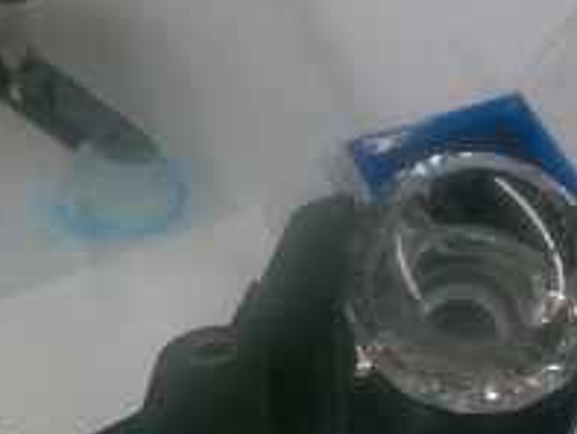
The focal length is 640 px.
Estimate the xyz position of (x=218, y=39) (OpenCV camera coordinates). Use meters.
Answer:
(-0.031, -0.084, 0.314)

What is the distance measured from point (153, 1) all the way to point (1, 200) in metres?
0.124

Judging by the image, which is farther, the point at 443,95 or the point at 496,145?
the point at 443,95

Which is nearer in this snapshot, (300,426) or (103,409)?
(300,426)

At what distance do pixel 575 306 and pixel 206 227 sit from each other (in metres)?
0.193

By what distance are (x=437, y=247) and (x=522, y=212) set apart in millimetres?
13

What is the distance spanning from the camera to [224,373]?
0.232 ft

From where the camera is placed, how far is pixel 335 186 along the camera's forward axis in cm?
26.8

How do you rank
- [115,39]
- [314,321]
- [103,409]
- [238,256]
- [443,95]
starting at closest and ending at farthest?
[314,321] < [103,409] < [238,256] < [443,95] < [115,39]

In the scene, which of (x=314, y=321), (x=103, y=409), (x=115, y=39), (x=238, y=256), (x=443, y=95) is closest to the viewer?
(x=314, y=321)

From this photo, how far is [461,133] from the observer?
0.865ft

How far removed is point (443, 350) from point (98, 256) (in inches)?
7.66

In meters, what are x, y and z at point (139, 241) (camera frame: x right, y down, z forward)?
(-0.055, 0.010, 0.257)

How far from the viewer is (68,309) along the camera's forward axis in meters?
0.244

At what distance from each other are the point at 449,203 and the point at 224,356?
3.9 cm

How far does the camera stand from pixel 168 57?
0.309m

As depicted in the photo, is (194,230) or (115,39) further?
(115,39)

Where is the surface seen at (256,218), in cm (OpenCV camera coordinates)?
(-1.2, 0.1, 26.1)

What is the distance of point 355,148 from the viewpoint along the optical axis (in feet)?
0.849

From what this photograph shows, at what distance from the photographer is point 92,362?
0.232m

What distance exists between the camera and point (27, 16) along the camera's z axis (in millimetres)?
324

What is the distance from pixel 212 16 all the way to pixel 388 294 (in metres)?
0.264

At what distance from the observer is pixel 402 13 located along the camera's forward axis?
32.4cm
